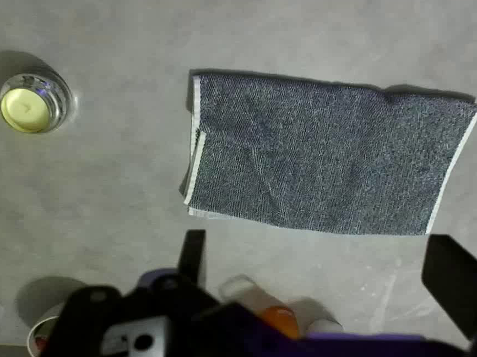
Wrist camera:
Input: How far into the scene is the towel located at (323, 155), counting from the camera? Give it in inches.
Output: 24.0 in or so.
